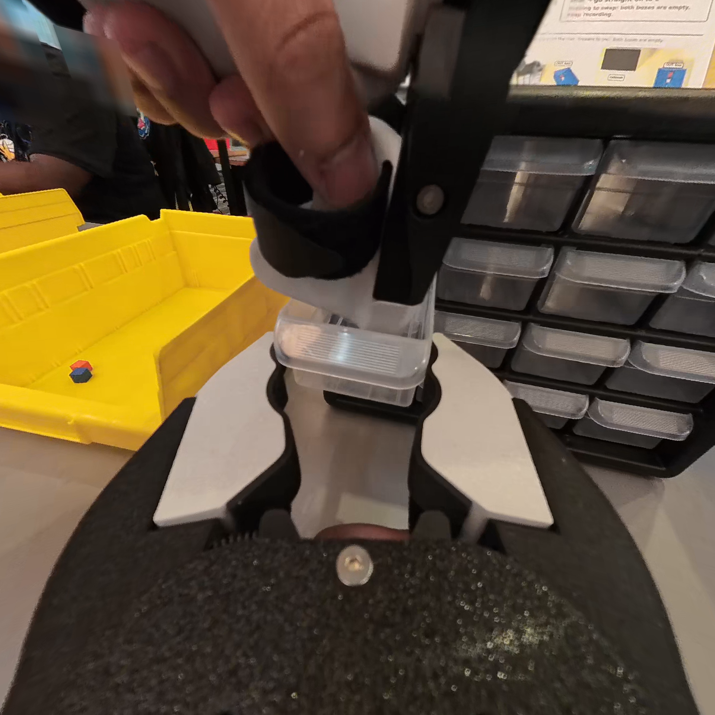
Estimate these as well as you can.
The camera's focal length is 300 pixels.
### Is pixel (269,151) nearer the camera than pixel (554,423), or is it the reverse? Reply in plain English.
Weighing pixel (269,151) against pixel (554,423) for camera distance, the nearer is pixel (269,151).

### Is pixel (175,284) nearer the camera than pixel (691,191), or is it the reverse? Reply in plain English.
Weighing pixel (175,284) against pixel (691,191) for camera distance, the nearer is pixel (691,191).

### Is pixel (536,399) nearer the camera than pixel (584,63), or is it the reverse? Reply in plain English.
Weighing pixel (536,399) against pixel (584,63) for camera distance, the nearer is pixel (536,399).

### Estimate depth: pixel (76,494). Reply in plain English.
The distance between the lens and pixel (76,494) is 7.8 inches.

